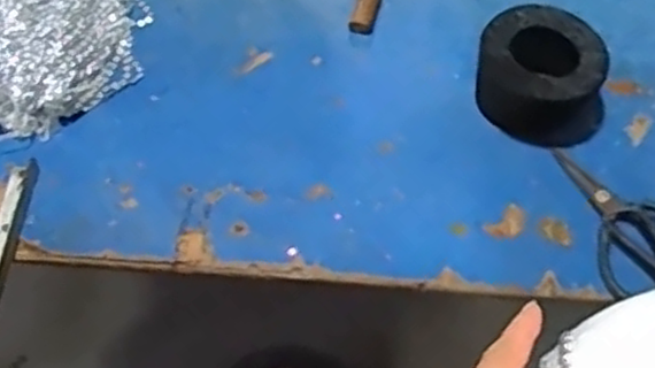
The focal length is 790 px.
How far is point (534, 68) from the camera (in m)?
0.742
